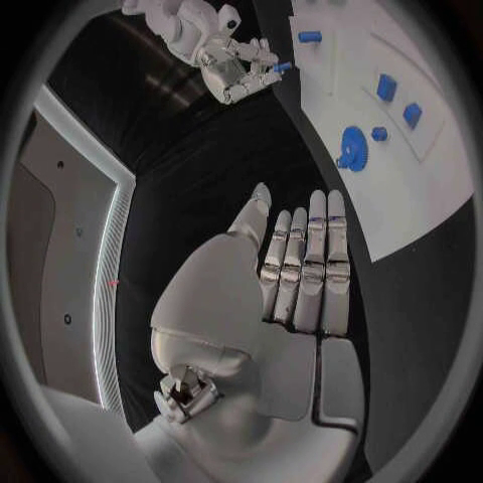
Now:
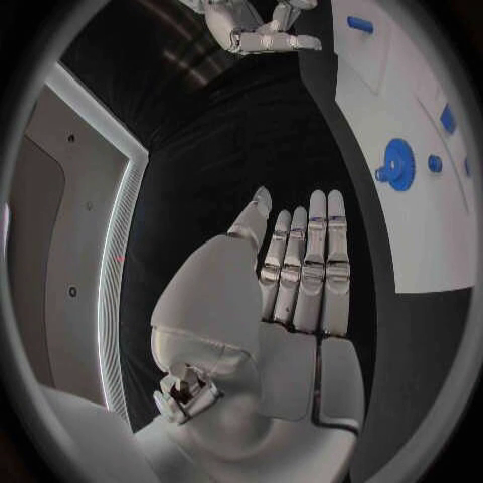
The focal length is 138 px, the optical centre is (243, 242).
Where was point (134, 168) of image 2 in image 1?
[122, 193]
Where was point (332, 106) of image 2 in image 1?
[299, 113]
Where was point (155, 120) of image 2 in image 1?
[141, 143]
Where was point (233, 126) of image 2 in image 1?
[215, 144]
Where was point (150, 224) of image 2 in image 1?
[140, 247]
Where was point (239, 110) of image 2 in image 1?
[220, 128]
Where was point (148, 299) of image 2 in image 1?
[142, 321]
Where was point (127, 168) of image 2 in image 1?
[115, 193]
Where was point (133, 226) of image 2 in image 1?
[123, 250]
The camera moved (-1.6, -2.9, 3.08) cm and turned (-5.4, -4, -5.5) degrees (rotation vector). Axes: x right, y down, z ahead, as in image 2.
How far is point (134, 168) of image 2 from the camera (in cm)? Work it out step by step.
In image 1: (122, 193)
Lens distortion: too large to triangulate
Depth by eye ≈ 126.1 cm
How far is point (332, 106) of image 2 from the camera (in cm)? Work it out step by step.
In image 1: (299, 113)
Lens distortion: too large to triangulate
Depth by eye ≈ 24.6 cm
